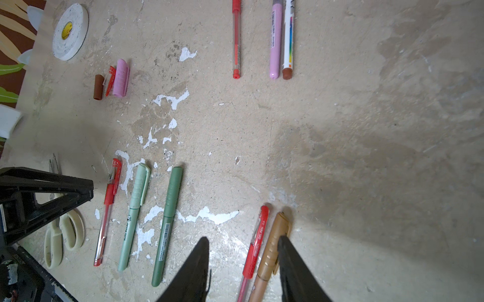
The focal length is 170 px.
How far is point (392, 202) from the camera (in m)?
0.14
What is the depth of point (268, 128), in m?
0.19
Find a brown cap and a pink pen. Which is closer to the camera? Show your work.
Brown cap: pixel (99, 79), depth ~ 30.9 cm
Pink pen: pixel (276, 27), depth ~ 18.8 cm
Depths: 18.8 < 30.9
Closer: pink pen
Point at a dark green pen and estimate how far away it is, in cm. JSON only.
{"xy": [175, 178], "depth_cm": 21.0}
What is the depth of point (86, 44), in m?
0.36
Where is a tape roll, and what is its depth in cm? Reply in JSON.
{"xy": [71, 29], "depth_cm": 37.4}
